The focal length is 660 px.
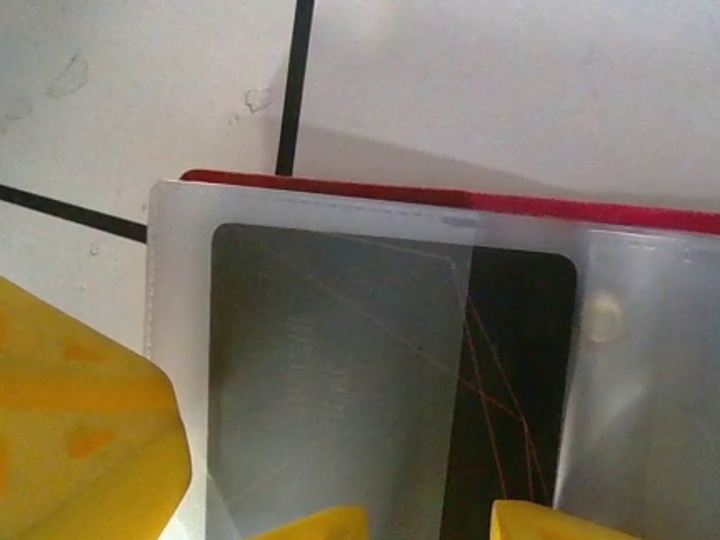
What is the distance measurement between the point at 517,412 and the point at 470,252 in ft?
0.075

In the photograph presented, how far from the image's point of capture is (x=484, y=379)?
8.9 cm

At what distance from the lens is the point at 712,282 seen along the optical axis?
0.075 m

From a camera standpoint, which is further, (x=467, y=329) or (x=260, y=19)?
(x=260, y=19)

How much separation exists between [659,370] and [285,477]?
61 mm

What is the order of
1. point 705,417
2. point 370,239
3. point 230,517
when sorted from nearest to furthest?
1. point 705,417
2. point 370,239
3. point 230,517

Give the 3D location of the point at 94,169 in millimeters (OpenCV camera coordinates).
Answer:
(-58, -22, 150)

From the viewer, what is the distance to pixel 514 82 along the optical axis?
9.4 centimetres

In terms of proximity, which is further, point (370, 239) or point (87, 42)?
point (87, 42)

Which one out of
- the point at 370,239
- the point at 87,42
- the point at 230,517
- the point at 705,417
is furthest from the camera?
the point at 87,42

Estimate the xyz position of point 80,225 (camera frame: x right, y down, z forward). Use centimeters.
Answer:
(-6.3, -1.0, 15.4)

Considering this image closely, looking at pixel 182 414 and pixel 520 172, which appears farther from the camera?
pixel 182 414

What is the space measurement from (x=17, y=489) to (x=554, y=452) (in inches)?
2.57

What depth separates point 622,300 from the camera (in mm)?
81

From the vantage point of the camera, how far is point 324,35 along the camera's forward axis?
112mm

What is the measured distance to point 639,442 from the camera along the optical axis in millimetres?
80

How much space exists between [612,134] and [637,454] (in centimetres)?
4.2

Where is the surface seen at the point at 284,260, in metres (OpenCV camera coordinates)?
(-0.012, -0.001, 0.105)

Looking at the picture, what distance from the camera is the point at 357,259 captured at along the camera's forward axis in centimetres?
9.7

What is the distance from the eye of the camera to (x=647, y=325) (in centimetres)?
7.9

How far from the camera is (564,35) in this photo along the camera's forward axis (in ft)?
0.293

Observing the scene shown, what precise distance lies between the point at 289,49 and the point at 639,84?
6.0cm

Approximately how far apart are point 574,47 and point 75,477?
8.4 centimetres
